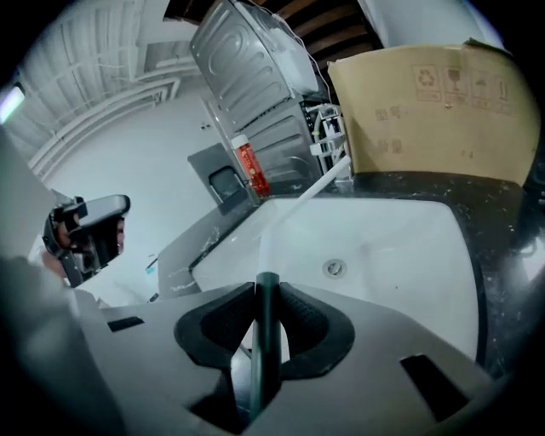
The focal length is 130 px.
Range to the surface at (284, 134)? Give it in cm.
58.9 centimetres
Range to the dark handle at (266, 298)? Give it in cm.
9.5 centimetres
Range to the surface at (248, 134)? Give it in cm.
71.6 centimetres
